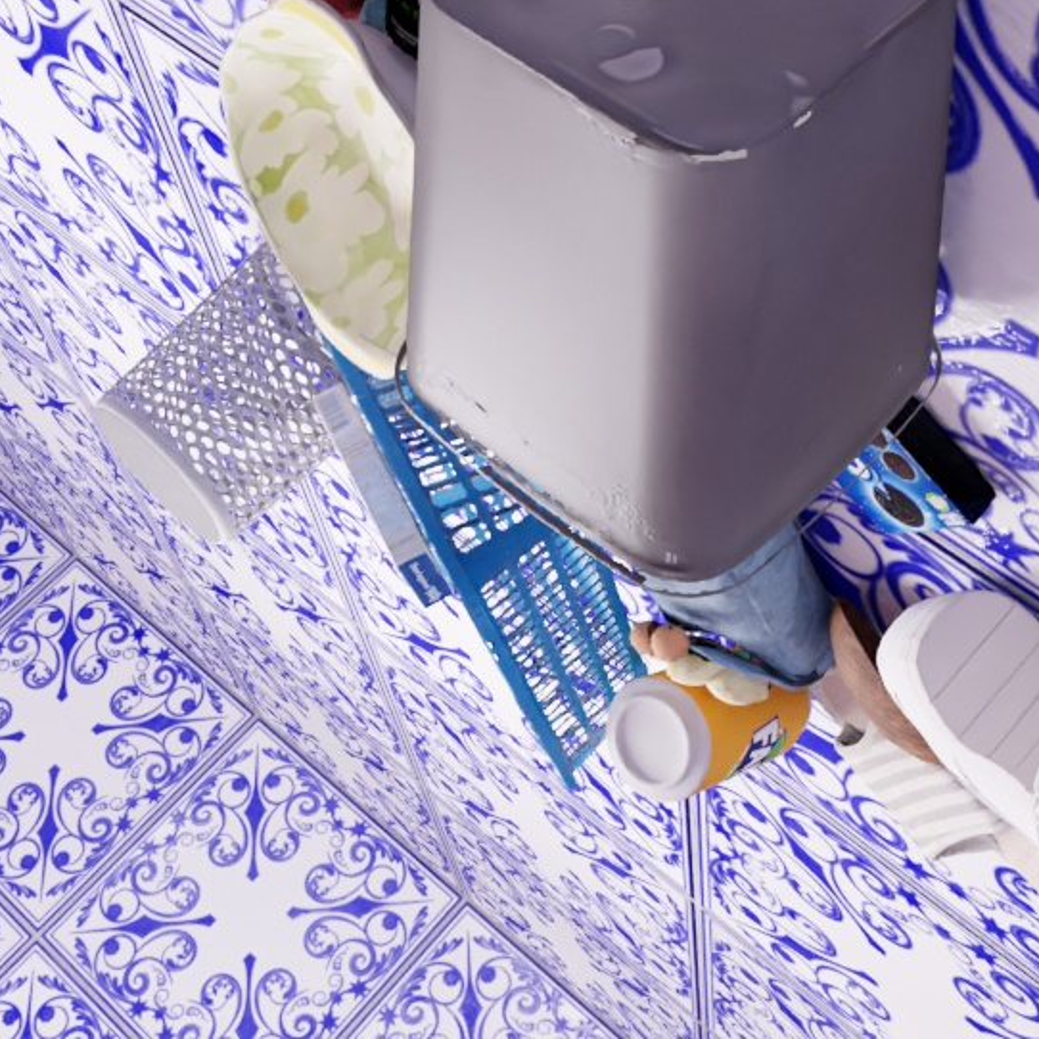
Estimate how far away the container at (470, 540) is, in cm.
110.5
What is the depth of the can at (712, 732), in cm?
113.6
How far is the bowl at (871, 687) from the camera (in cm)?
101.2
